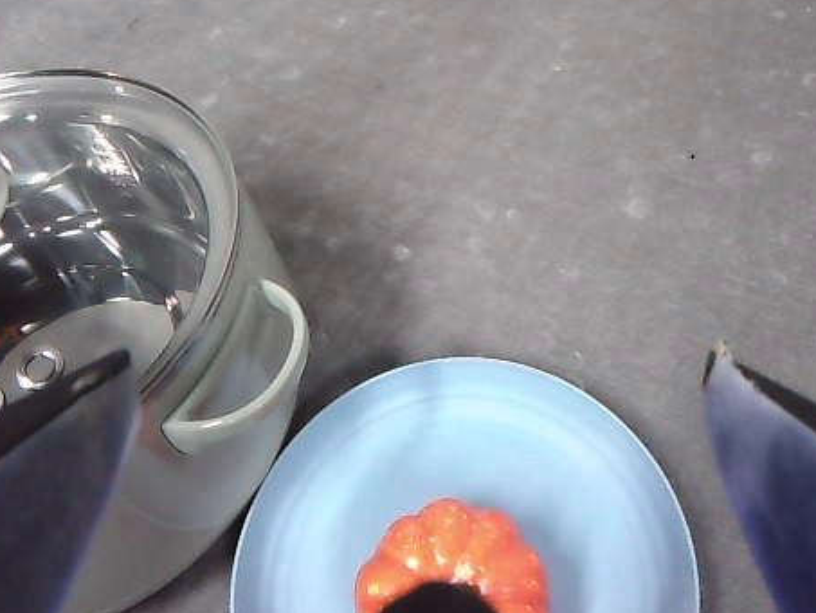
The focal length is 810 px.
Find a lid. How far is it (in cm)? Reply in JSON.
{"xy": [67, 195], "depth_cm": 43.8}
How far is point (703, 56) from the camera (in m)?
0.58
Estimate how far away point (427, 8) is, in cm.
64.7
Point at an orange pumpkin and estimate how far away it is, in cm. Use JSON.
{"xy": [458, 543], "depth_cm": 32.6}
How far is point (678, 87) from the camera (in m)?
0.56
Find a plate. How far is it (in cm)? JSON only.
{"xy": [490, 433], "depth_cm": 41.0}
